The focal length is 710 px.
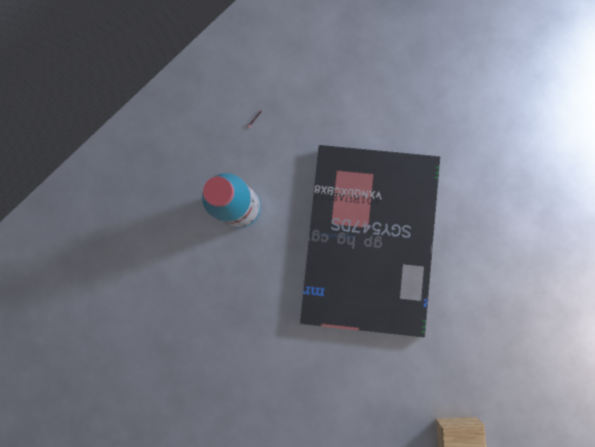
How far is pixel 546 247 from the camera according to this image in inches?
34.12

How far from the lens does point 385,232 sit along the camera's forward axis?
0.86 metres

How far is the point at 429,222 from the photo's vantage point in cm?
85.5

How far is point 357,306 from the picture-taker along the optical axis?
852mm

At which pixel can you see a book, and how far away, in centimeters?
[370,240], 85.7 centimeters

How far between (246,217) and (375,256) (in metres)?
0.17

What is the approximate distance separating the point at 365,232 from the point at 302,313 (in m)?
0.12

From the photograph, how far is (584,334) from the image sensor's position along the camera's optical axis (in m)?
0.86

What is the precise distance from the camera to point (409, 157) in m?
0.86

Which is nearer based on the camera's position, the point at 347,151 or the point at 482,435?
the point at 482,435

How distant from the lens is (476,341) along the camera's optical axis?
33.97 inches

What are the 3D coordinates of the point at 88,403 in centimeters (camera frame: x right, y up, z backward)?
(-25.7, -22.1, -88.5)

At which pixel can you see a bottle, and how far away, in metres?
(231, 200), 0.746 metres

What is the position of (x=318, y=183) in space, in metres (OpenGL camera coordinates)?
(0.026, 0.049, -0.866)

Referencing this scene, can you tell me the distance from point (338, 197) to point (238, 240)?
137 millimetres

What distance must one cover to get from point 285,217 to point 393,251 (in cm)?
14.1

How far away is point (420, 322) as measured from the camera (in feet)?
2.77

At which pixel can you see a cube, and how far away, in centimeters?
[462, 443], 80.8 centimeters
